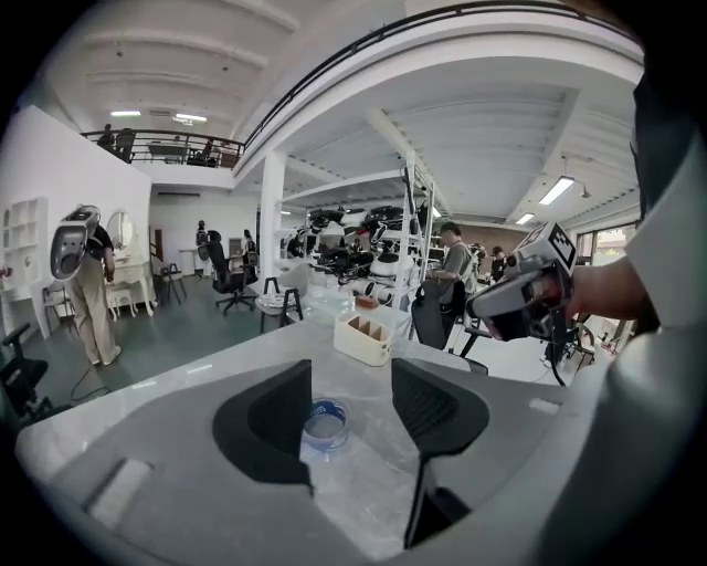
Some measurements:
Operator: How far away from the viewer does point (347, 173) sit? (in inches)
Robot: 135.9 inches
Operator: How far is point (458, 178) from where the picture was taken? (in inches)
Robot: 110.7 inches
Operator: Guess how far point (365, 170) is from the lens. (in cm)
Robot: 324.3 centimeters
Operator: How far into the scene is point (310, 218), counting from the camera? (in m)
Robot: 1.624 meters
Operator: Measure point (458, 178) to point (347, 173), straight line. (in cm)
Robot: 243.9 centimeters
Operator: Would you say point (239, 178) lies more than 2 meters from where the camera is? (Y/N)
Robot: Y
